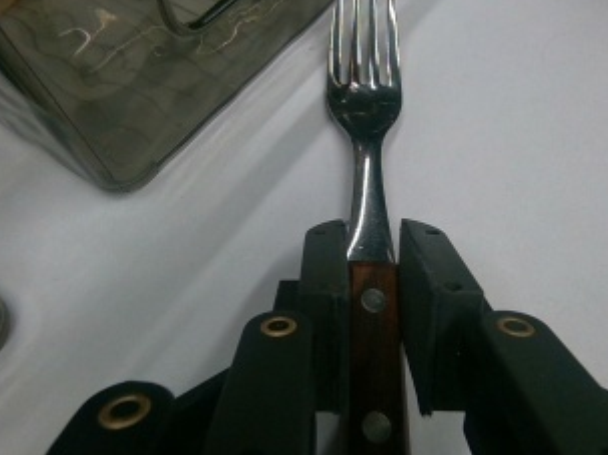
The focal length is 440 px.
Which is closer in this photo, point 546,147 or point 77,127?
point 77,127

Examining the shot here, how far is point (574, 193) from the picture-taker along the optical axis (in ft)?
0.400

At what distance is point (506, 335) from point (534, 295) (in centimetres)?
5.4

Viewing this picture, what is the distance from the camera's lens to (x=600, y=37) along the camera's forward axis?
0.504 feet

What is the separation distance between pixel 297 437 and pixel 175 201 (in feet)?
0.300

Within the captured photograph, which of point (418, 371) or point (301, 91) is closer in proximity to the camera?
point (418, 371)

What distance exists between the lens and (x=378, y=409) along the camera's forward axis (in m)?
0.076

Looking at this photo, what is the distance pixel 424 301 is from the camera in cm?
7.4

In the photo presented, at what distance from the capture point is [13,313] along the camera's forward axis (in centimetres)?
11.2

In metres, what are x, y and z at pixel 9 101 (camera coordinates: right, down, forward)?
(-0.069, -0.030, 0.107)

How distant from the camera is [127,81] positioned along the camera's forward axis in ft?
0.341

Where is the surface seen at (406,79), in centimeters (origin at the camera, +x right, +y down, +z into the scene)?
(3.4, -5.0, 14.4)

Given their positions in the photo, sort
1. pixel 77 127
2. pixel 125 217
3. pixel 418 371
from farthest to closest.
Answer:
pixel 125 217 → pixel 77 127 → pixel 418 371

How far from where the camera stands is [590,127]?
0.438 ft

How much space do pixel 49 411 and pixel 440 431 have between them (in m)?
0.087

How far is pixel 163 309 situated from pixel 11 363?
3.6 centimetres

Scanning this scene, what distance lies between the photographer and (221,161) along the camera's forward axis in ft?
0.433

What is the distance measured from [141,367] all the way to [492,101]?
0.130m

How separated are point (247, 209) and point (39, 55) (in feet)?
0.191

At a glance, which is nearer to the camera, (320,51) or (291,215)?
(291,215)

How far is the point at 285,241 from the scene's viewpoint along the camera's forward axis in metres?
0.119

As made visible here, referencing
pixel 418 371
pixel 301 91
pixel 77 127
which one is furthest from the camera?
pixel 301 91

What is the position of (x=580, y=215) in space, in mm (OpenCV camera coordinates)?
(79, -3, 119)
